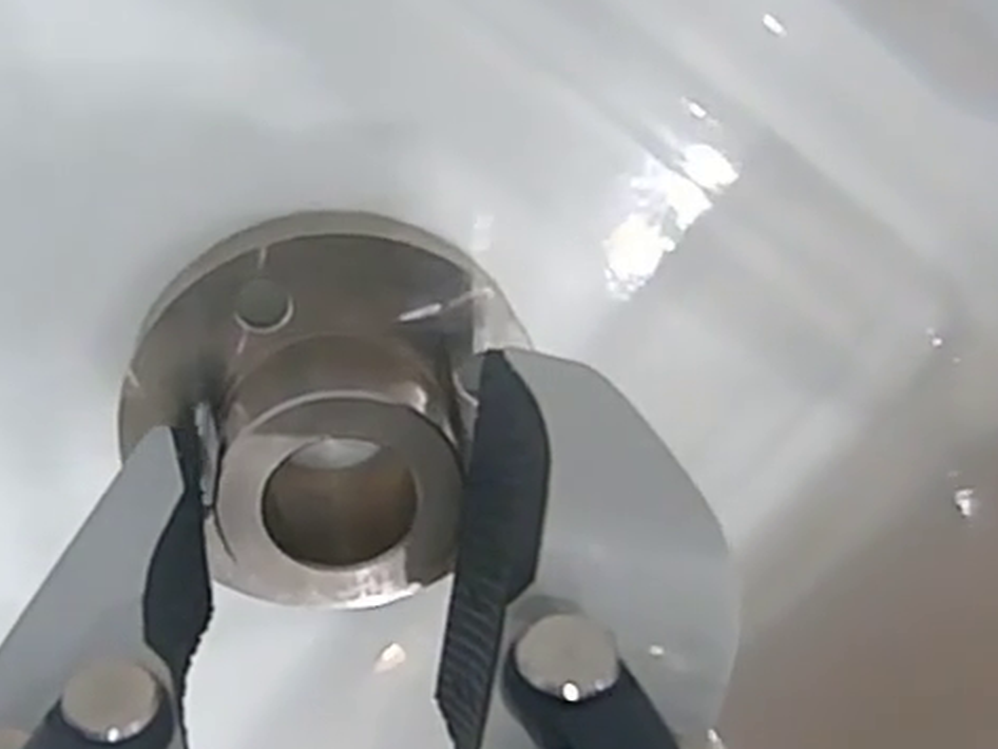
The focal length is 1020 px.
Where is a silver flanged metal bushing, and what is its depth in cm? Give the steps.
Position in the image: (321, 342)
Edge pixels: (253, 593), (364, 216)
Size in pixels = √((364 − 253)² + (593 − 216)²) = 393 px
Physical size ≈ 5.0 cm
Depth = focal length × physical size ÷ size in pixels = 1020 × 5.0 ÷ 393 = 13.0 cm
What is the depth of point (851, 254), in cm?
14.3
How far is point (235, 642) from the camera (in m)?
0.171
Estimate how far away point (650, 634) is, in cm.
9.1
